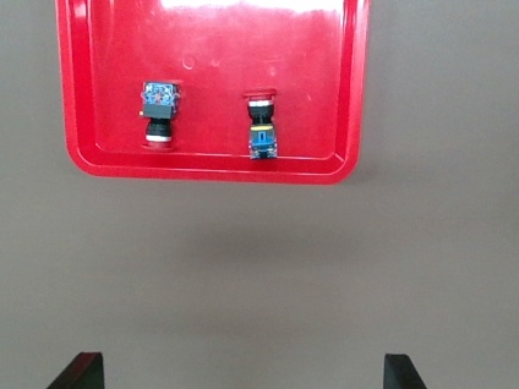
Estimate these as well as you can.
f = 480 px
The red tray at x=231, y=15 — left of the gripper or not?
Yes.
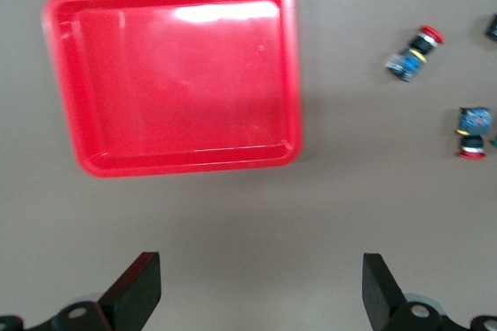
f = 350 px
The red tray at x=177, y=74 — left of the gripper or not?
Yes.
